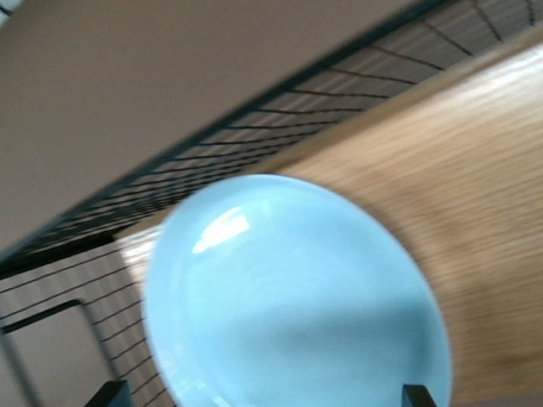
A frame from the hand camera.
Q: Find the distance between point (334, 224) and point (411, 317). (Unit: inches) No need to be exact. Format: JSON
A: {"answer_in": 2}
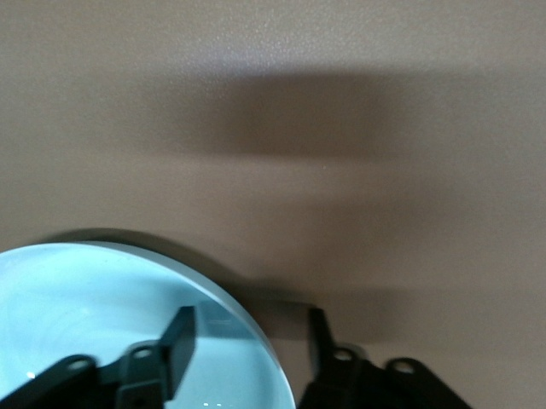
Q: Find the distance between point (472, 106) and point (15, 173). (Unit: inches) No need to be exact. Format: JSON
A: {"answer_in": 8}
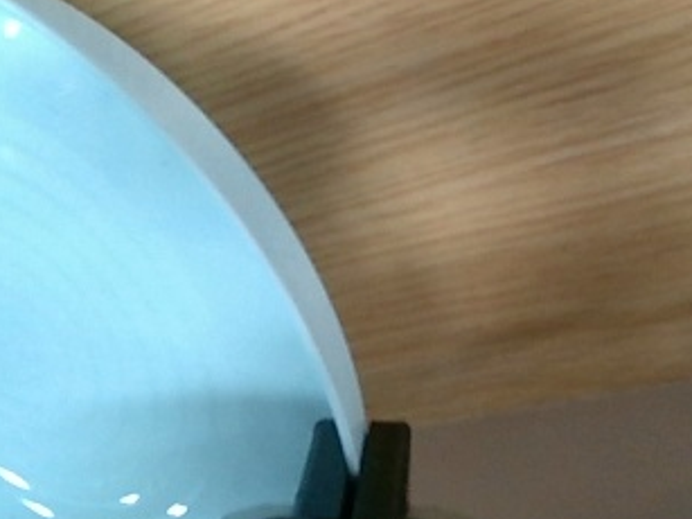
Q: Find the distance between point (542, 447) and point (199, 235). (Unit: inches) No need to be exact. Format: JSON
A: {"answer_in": 10}
